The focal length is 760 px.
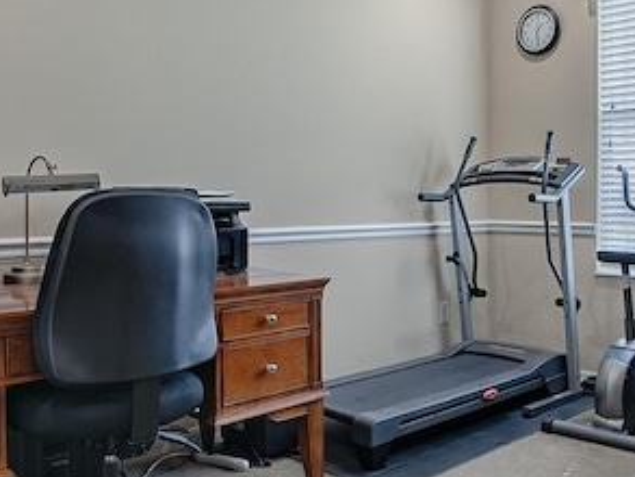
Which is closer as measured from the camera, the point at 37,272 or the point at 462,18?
the point at 37,272

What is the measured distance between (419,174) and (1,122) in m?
2.31

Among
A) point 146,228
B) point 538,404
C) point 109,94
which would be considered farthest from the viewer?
point 538,404

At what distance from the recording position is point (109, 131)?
308 cm

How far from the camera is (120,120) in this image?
10.2 ft

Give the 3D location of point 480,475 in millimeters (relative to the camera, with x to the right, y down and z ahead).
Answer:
(648, 939, 2989)

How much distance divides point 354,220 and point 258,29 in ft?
3.56

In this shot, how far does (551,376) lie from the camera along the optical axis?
13.0 ft

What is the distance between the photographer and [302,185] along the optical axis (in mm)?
3780

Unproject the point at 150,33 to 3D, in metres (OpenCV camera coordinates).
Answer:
(-0.68, -0.84, 3.20)

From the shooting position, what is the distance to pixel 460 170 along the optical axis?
4.37 meters

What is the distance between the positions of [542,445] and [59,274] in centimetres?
229

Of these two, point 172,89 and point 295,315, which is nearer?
point 295,315

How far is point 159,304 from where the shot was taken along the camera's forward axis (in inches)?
81.4

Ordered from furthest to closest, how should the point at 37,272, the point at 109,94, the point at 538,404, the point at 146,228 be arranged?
the point at 538,404 > the point at 109,94 > the point at 37,272 > the point at 146,228

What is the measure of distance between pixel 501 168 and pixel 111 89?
1.97 metres

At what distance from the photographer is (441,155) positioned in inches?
177

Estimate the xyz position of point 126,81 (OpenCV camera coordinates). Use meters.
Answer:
(-0.76, -0.63, 3.12)

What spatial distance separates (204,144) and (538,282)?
2247 mm

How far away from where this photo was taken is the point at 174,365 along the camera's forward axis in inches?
82.9

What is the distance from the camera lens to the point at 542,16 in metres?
4.45

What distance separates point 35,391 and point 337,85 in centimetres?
230

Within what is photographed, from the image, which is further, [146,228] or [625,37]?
[625,37]
